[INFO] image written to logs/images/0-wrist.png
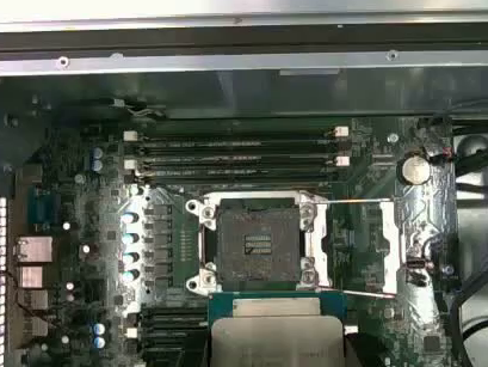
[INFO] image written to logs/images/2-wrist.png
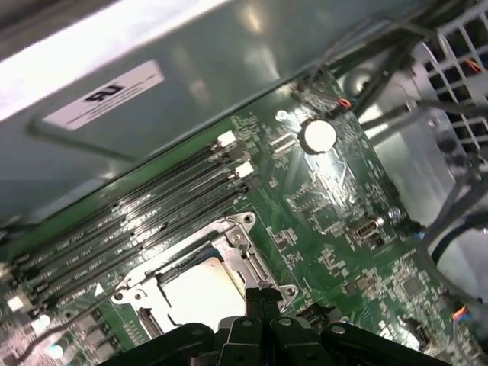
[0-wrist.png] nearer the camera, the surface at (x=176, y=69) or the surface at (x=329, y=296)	The surface at (x=329, y=296).
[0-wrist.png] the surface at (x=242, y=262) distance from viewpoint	33.5cm.
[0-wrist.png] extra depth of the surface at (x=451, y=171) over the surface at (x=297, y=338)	18.5cm.
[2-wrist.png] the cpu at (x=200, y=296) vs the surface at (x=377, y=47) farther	The surface at (x=377, y=47).
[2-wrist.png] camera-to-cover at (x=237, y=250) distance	19.0cm.
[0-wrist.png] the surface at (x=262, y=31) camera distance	19.6cm.
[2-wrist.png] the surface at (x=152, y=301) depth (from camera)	18.5cm.
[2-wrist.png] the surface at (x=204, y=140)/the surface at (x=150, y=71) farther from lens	The surface at (x=204, y=140).
